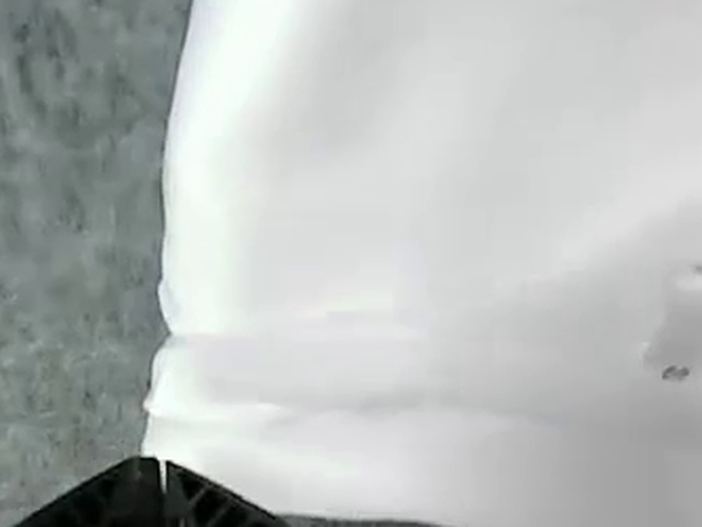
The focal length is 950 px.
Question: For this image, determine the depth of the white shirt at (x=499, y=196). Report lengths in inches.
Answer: 5.8

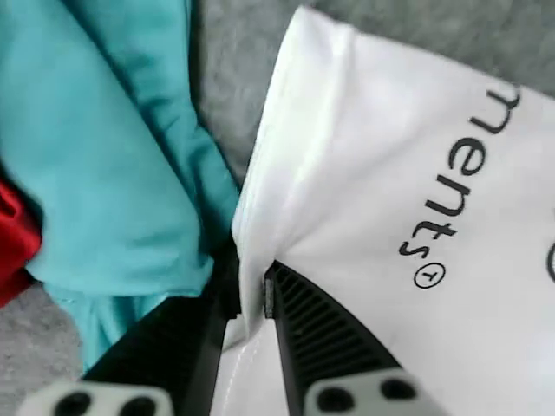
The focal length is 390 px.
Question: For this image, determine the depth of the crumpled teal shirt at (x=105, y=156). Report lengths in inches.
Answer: 4.1

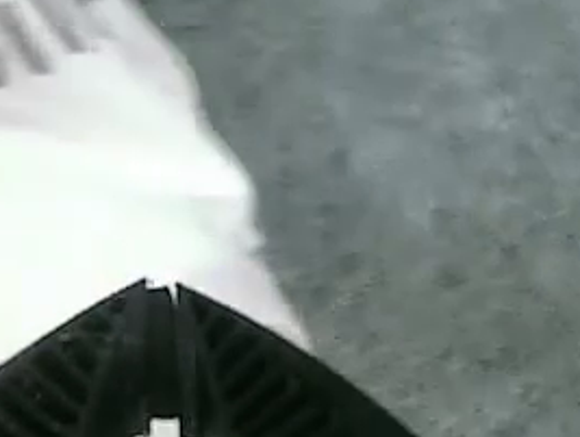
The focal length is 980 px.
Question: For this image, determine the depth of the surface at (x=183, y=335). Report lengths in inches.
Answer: 4.8

